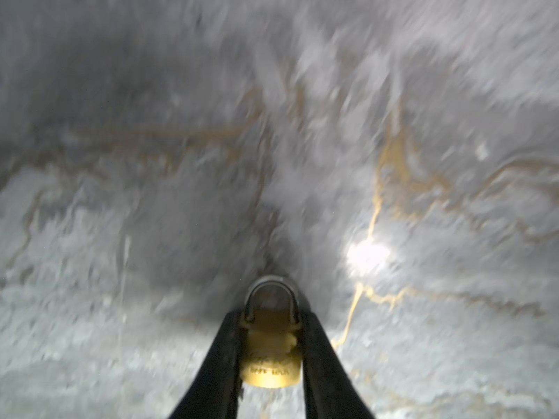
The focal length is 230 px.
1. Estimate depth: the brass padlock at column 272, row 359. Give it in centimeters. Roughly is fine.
I'd estimate 9 centimetres.
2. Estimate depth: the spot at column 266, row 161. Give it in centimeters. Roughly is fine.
I'd estimate 8 centimetres.
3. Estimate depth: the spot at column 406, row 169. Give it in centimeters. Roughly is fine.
I'd estimate 8 centimetres.
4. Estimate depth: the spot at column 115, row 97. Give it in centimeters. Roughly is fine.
I'd estimate 7 centimetres.
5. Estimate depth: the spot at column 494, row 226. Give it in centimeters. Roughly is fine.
I'd estimate 9 centimetres.
